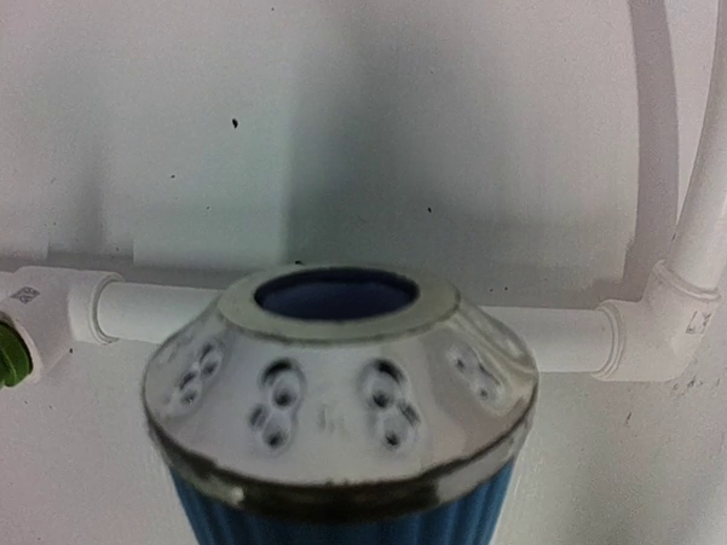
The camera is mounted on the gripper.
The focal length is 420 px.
| the point at (583, 173) camera range (cm) | 16.4 |
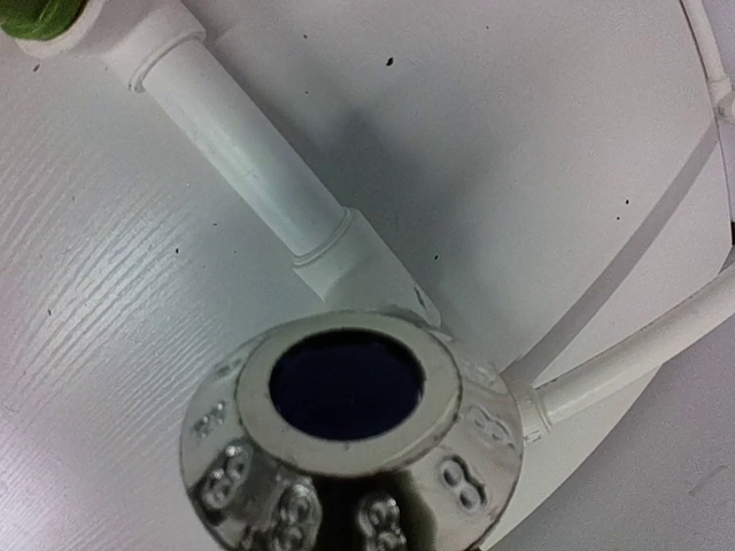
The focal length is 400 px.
| the point at (598, 520) camera range (cm) | 27.9 |
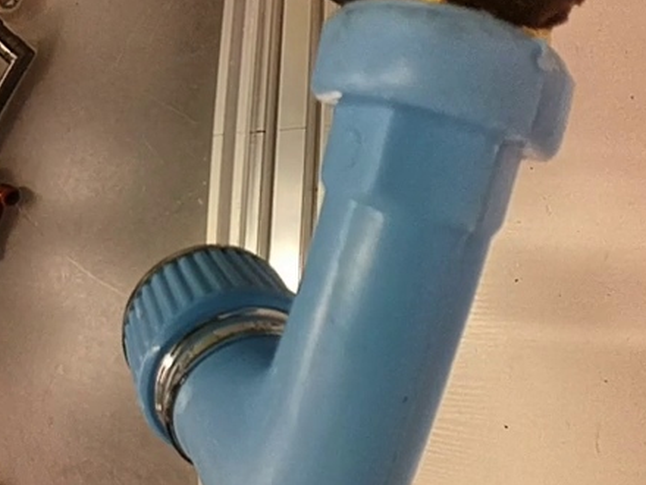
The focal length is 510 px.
| the point at (194, 438) camera range (cm) | 6.8 |
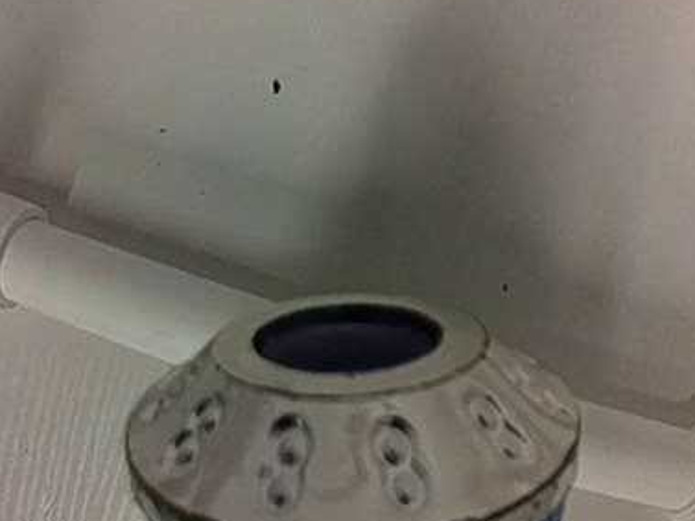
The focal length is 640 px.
| the point at (458, 45) camera range (cm) | 19.3 |
